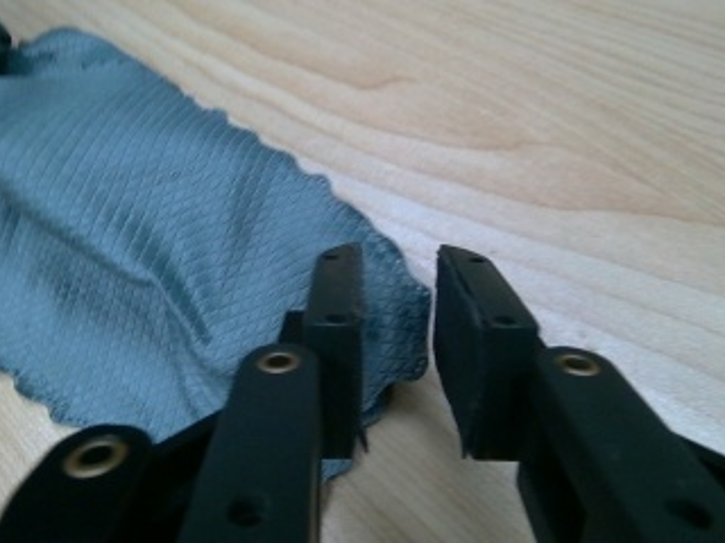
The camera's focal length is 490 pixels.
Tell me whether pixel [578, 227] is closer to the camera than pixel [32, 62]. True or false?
True.
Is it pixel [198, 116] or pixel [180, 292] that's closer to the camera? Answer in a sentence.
Pixel [180, 292] is closer to the camera.
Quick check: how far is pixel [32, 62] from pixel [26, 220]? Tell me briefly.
About 2.8 inches, straight-line.
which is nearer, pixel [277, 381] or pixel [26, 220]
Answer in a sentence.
That would be pixel [277, 381].
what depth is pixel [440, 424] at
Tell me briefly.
About 4.8 inches.
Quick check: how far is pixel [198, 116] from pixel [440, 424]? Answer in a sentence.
My estimate is 4.9 inches.
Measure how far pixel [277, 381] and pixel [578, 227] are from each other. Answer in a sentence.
I'd say 4.2 inches.
